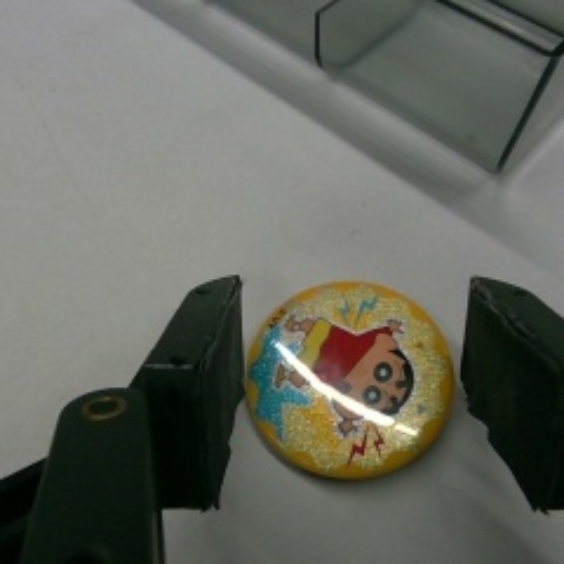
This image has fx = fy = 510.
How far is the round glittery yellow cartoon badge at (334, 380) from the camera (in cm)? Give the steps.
True size ≈ 3.8 cm
Edges: (245, 380), (452, 380)
Size in pixels = 452 - 245 = 207 px
Depth = focal length * true size / size in pixels = 510 * 3.8 / 207 = 9.4 cm
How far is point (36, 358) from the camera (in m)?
0.114
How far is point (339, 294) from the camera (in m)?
0.098
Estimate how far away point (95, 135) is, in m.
0.147
